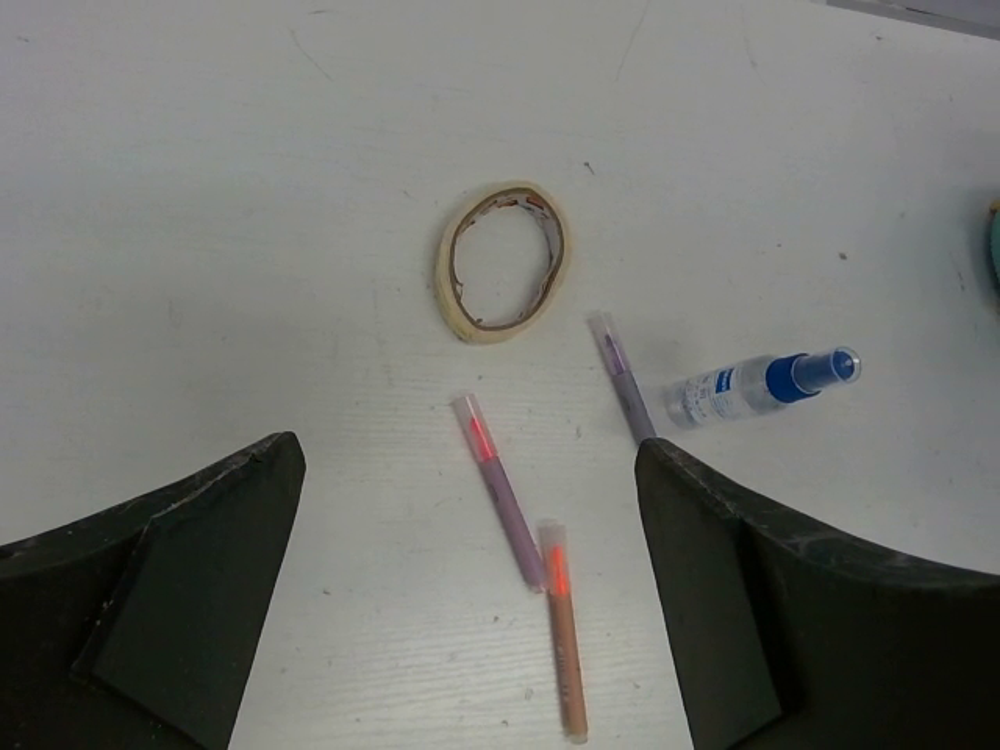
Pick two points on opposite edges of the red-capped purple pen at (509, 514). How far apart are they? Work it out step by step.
Actual span ≈ 11.9 cm
Edges: (461, 397), (541, 591)
Apparent span = sqrt((541 - 461)^2 + (591 - 397)^2) = 210 px
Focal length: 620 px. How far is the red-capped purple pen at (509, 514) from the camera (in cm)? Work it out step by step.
Depth = focal length * actual span / apparent span = 620 * 11.9 / 210 = 35.1 cm
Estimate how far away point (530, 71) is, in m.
0.415
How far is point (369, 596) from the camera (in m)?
0.331
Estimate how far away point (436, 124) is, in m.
0.390
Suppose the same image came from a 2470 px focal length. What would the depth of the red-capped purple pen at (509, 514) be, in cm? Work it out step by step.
Depth = focal length * actual span / apparent span = 2470 * 11.9 / 210 = 140.0 cm
